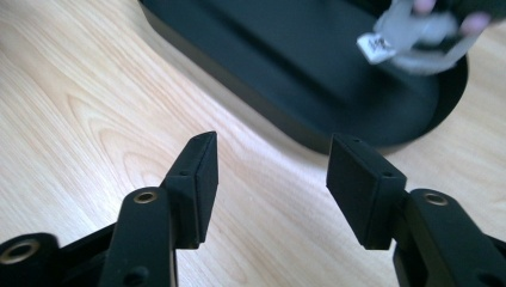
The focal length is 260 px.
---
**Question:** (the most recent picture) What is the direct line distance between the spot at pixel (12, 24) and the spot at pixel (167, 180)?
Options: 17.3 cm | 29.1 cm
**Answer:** 29.1 cm

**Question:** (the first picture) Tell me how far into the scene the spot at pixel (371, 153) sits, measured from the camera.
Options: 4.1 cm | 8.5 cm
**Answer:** 8.5 cm

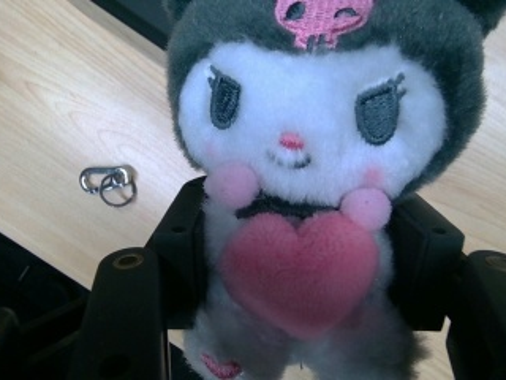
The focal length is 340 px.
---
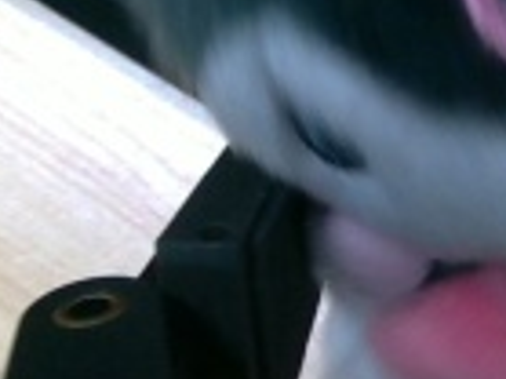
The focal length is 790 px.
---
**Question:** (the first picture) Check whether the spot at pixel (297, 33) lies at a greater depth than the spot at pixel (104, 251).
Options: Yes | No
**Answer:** Yes

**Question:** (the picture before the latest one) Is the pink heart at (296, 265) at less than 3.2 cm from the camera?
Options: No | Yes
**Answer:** No

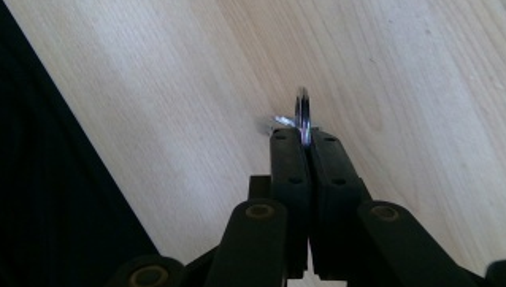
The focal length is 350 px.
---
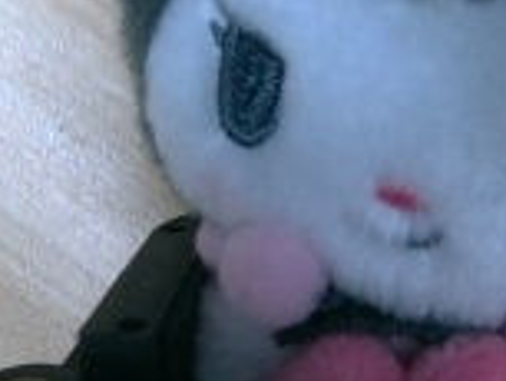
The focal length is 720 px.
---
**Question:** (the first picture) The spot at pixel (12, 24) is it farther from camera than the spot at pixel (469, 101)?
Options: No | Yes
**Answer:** Yes

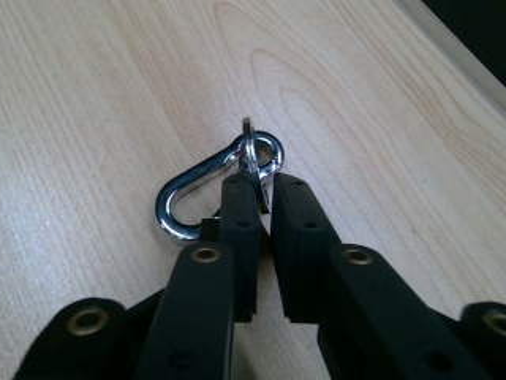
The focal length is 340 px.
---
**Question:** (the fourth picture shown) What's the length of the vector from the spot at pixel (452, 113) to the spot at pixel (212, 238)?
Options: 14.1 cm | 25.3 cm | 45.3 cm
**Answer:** 14.1 cm

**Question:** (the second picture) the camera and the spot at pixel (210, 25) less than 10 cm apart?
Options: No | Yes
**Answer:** Yes

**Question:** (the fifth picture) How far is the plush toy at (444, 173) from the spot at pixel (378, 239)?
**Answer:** 0.9 cm.

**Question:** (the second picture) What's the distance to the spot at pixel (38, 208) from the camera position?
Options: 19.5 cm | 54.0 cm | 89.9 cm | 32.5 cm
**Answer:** 32.5 cm

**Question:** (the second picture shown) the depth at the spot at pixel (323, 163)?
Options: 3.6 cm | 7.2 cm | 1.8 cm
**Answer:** 7.2 cm

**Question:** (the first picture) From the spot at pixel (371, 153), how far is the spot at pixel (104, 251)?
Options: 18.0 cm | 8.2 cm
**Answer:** 8.2 cm

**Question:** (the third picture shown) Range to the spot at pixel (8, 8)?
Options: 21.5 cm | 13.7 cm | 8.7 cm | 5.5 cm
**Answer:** 21.5 cm

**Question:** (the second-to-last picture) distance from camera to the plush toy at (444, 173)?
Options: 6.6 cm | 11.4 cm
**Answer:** 6.6 cm

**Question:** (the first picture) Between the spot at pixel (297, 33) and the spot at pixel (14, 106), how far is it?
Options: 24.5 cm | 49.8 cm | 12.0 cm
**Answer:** 24.5 cm

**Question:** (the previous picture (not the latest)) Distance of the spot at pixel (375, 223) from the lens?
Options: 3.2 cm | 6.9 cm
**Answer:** 6.9 cm

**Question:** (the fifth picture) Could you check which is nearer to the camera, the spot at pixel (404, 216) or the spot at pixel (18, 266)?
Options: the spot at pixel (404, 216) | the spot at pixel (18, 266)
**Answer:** the spot at pixel (404, 216)

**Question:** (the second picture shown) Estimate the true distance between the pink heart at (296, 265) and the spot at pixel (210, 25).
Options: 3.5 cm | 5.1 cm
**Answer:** 5.1 cm

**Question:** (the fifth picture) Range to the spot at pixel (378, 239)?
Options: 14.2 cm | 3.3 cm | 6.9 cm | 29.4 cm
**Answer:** 6.9 cm

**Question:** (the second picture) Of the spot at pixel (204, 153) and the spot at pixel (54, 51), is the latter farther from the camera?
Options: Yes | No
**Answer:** Yes

